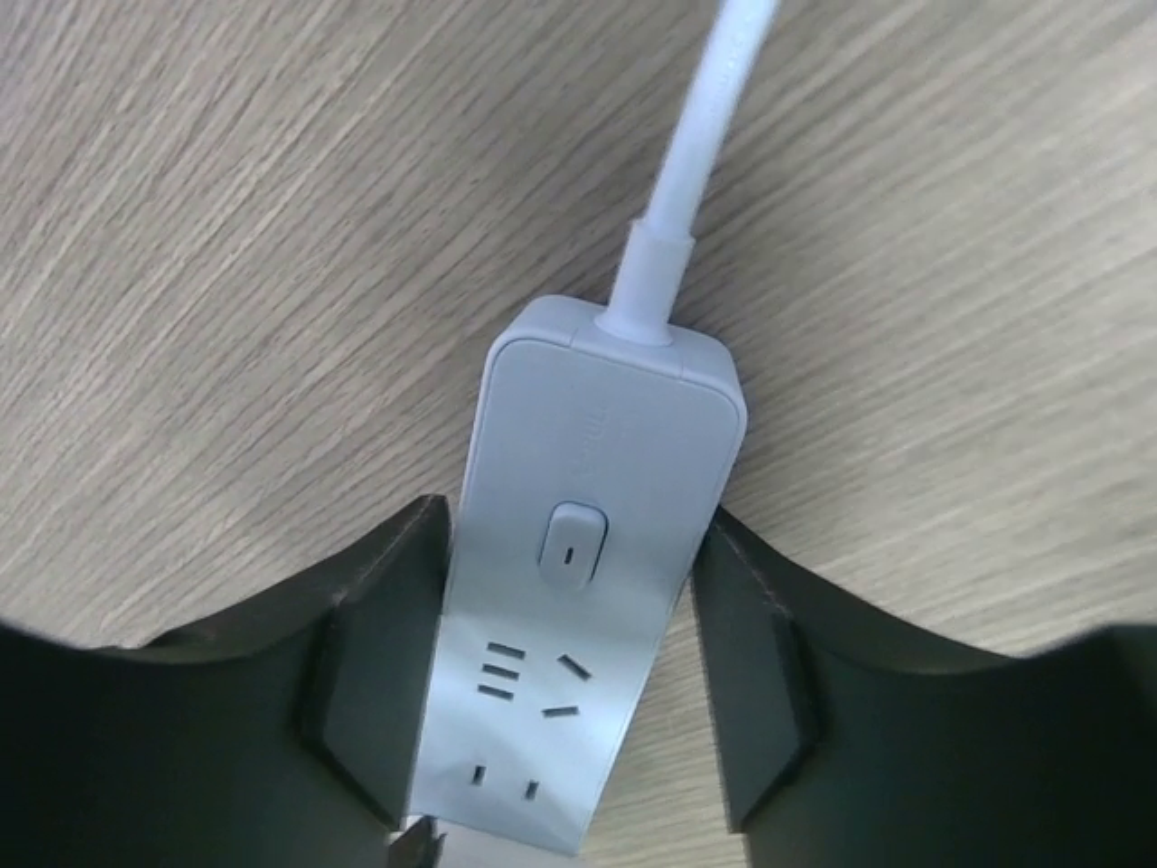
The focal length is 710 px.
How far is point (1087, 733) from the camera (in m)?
0.037
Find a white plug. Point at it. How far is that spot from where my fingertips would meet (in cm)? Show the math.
Where the fingertips would meet: at (567, 518), depth ≈ 14.9 cm
White plug: at (611, 415), depth ≈ 11.6 cm
Ahead = object depth - fingertip depth = 11.6 - 14.9 = -3.3 cm
Right of the fingertips ≈ 0.8 cm
Down from the fingertips ≈ -2.1 cm
Total distance = √(ahead² + right² + down²) = √((-3.3)² + 0.8² + (-2.1)²) = 4.0 cm
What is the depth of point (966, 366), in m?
0.125
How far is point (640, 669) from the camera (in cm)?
13.8
